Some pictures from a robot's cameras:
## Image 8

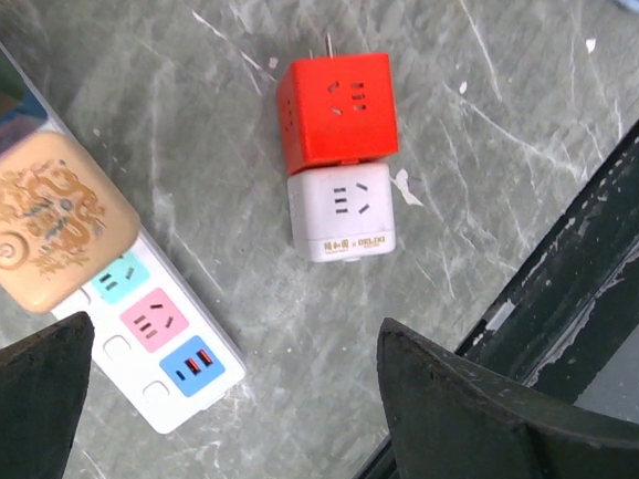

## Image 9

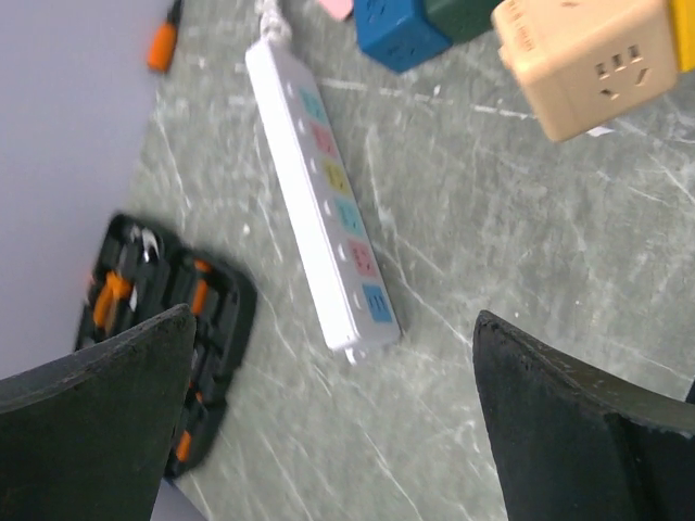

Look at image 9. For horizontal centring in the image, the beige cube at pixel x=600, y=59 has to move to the left.
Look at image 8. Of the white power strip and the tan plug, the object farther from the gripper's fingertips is the white power strip.
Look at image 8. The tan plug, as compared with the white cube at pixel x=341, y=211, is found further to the left in the image.
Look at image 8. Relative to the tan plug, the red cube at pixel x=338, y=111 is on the right in the image.
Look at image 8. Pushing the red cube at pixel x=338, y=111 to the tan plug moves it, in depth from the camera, closer
